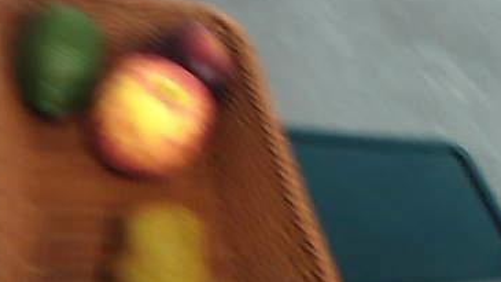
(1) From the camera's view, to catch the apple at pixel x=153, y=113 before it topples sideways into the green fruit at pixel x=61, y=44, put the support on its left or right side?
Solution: left
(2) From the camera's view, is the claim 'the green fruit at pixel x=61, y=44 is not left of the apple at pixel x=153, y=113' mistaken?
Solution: yes
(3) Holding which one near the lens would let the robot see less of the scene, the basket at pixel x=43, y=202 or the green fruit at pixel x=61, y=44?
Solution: the basket
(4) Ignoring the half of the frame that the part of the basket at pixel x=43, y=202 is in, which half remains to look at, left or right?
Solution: right
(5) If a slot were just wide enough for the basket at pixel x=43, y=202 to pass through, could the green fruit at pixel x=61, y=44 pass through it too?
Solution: yes
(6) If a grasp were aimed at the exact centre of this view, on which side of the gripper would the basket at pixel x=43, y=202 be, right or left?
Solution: left
